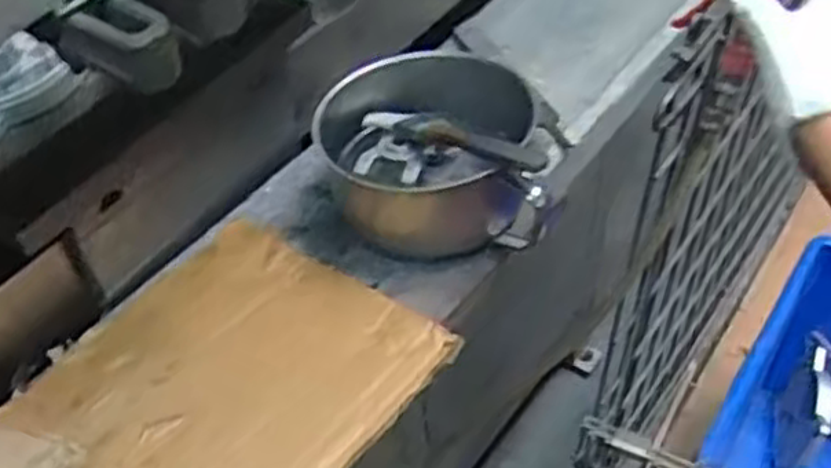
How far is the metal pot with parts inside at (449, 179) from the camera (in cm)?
63.8
